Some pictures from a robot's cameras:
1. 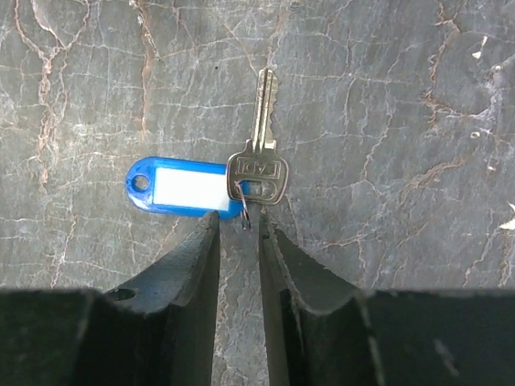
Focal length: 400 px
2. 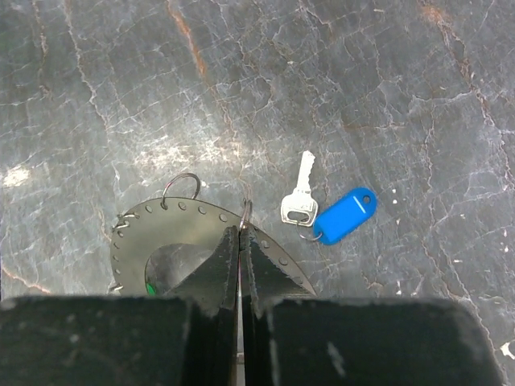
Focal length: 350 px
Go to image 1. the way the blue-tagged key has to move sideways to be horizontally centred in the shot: right.
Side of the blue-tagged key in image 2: right.
